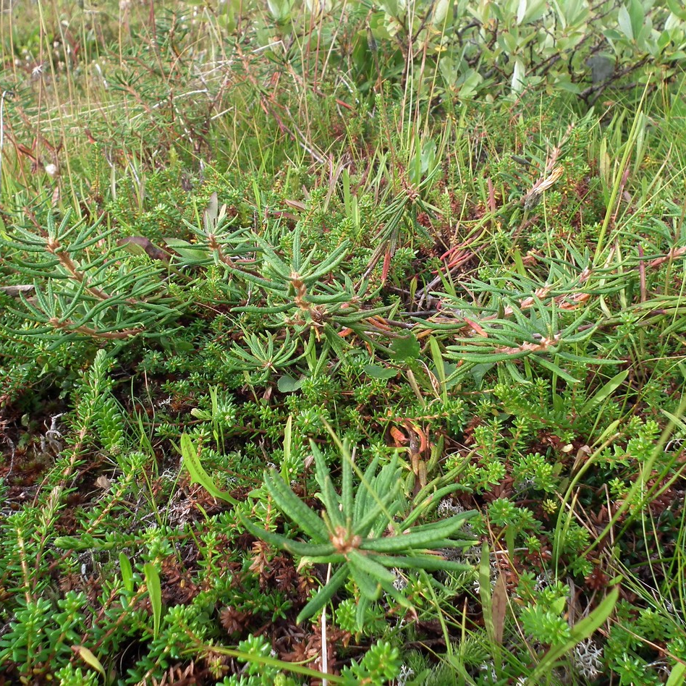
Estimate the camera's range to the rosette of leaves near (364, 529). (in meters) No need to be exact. 0.15 m, roughly.
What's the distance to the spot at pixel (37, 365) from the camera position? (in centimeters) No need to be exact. 25 cm from the camera.
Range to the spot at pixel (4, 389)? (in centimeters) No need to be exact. Estimated at 24 cm.
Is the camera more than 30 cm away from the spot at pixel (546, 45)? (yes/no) Yes.
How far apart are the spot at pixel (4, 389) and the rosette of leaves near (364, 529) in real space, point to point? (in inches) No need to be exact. About 6 in.
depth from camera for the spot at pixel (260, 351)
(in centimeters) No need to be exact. It's about 23 cm away.
